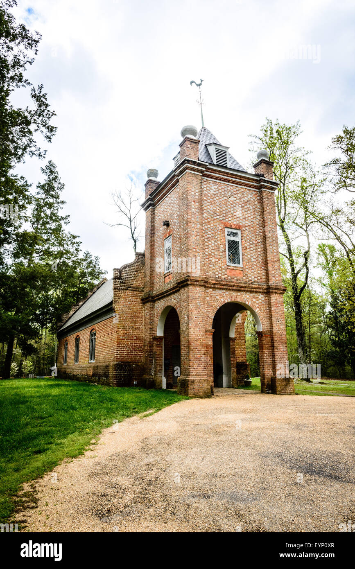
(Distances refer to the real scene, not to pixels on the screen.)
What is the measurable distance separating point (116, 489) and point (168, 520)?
3.48 ft

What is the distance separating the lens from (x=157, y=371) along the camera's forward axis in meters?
15.2

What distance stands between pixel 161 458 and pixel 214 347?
13184 millimetres

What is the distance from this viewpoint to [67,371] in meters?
25.9

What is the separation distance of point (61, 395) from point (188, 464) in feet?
26.0

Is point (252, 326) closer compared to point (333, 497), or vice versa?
point (333, 497)

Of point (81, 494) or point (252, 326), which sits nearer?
point (81, 494)

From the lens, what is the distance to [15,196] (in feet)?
37.2

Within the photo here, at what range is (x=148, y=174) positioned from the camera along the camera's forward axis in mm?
18203

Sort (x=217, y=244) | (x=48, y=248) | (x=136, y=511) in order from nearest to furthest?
(x=136, y=511)
(x=217, y=244)
(x=48, y=248)

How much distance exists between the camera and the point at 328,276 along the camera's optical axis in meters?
25.4

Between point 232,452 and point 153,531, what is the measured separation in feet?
8.19

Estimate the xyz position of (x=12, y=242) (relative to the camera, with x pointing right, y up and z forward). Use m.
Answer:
(-7.50, 1.89, 14.57)

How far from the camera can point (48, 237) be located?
3067cm

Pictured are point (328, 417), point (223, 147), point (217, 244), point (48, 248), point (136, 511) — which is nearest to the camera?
point (136, 511)

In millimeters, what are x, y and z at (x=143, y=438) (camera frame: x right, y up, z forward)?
(-675, -3052, 6363)

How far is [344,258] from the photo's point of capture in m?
21.1

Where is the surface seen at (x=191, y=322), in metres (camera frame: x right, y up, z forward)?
(0.52, -1.44, 12.22)

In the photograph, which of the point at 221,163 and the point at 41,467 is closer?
the point at 41,467

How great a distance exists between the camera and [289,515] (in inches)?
128

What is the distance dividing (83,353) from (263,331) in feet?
42.7

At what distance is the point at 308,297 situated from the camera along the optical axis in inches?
1232

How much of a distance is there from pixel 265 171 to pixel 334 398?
1049 centimetres
